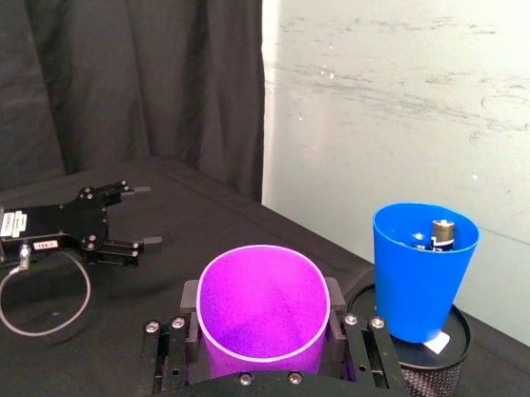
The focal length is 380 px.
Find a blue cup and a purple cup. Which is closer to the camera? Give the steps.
Blue cup: pixel (418, 281), depth ≈ 22.6 cm
Purple cup: pixel (264, 307), depth ≈ 17.1 cm
Depths: 17.1 < 22.6
Closer: purple cup
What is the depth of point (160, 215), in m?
0.639
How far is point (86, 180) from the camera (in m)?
0.781
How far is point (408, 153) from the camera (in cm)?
73.4
